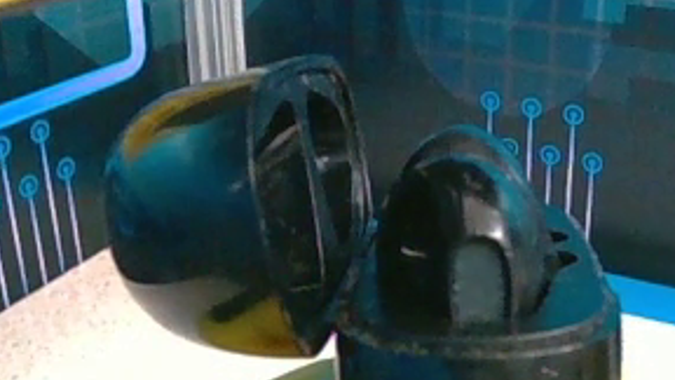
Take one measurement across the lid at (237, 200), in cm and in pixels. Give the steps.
True span ≈ 2.1 cm
Opposite edges: (216, 82), (265, 352)
Apparent span = √((265 − 216)² + (352 − 82)²) = 274 px
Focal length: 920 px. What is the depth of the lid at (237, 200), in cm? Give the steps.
Distance = focal length × true span ÷ apparent span = 920 × 2.1 ÷ 274 = 7.1 cm
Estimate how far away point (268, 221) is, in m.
0.066
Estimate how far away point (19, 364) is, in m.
0.630
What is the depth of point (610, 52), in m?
0.717
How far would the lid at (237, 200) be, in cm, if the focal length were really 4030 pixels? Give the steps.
Distance = focal length × true span ÷ apparent span = 4030 × 2.1 ÷ 274 = 30.9 cm
